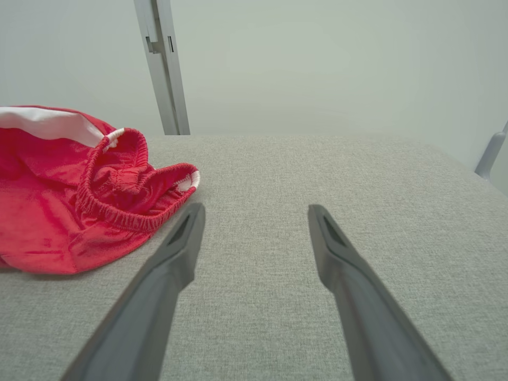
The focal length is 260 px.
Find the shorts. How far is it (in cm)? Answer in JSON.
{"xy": [14, 201], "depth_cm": 23.3}
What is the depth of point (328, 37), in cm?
63.6
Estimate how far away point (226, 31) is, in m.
0.629
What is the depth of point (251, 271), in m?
0.215
